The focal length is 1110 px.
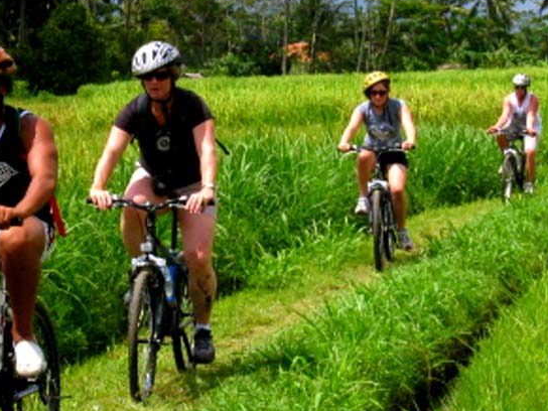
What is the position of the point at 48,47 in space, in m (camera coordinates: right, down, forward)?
(-8.35, -5.88, 41.76)

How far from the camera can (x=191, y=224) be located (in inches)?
239

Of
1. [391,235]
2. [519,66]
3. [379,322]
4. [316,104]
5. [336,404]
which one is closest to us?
[336,404]

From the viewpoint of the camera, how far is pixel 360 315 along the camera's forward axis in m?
6.99

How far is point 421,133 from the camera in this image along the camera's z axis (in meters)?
15.0

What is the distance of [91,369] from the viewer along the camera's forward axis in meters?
6.84

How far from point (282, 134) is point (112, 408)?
23.3ft

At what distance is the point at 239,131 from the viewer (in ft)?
50.9

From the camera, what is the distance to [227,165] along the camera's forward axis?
10.5m

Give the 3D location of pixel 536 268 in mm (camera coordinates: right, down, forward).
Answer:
(2225, 536, 9324)

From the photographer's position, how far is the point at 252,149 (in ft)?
37.2

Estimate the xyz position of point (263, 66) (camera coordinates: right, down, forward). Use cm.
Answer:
(-56, -733, 5865)

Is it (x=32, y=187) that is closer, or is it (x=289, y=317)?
(x=32, y=187)

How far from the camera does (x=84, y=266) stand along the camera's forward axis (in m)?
7.87

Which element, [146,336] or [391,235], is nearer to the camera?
[146,336]

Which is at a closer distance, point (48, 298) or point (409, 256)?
point (48, 298)

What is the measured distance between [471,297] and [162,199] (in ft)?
9.32

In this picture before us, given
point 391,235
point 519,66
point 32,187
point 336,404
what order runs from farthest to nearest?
point 519,66, point 391,235, point 336,404, point 32,187

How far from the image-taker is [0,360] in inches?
189

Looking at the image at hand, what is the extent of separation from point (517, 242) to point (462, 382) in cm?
353

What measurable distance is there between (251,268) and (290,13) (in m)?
50.8

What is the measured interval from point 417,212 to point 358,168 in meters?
4.16

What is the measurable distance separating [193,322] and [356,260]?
3759 mm
